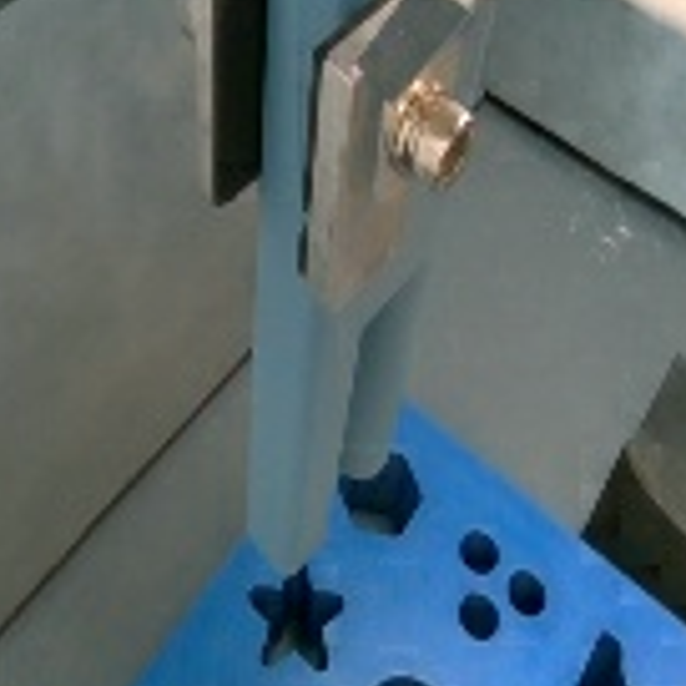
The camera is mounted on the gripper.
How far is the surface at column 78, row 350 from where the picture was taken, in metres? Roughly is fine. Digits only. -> 0.43
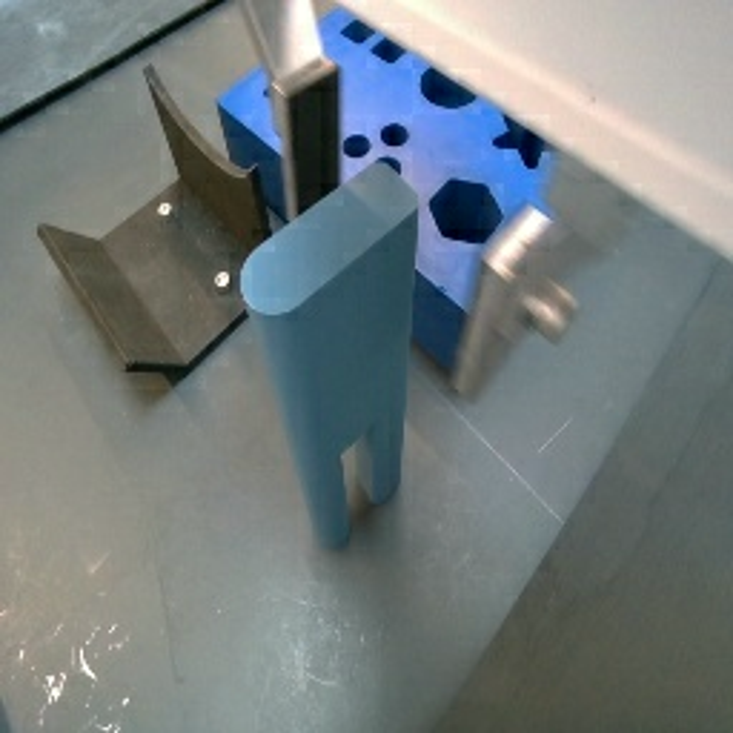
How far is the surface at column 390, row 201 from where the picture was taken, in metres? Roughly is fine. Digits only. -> 0.13
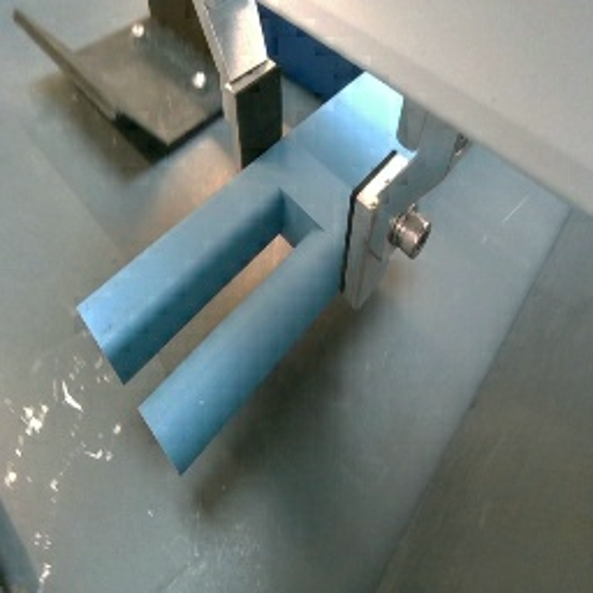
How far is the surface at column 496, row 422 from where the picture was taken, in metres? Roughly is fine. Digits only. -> 0.14
